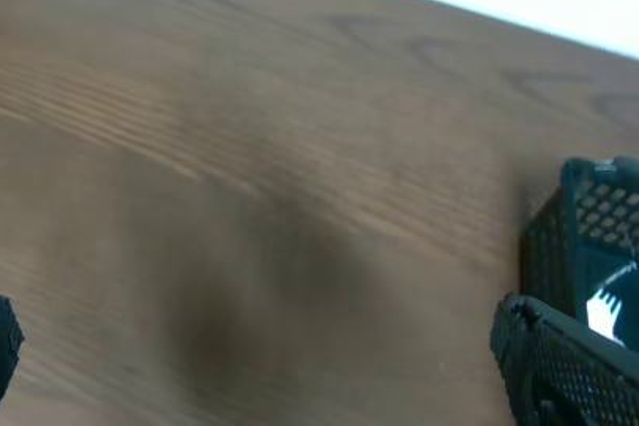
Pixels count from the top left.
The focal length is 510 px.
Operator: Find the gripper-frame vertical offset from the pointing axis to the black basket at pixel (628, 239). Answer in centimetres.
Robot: 17.7 down
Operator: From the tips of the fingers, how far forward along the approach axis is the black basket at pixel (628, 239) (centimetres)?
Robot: 26.4
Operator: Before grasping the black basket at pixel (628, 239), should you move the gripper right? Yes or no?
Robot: yes
